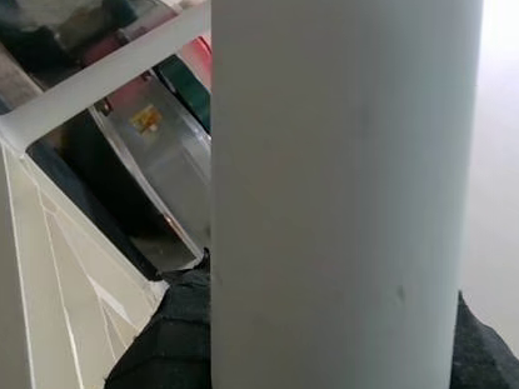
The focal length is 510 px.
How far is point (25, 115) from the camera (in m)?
0.54
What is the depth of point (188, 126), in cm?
92.7
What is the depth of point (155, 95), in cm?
101.7
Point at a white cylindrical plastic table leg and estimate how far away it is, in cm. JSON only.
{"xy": [347, 25], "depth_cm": 5.5}
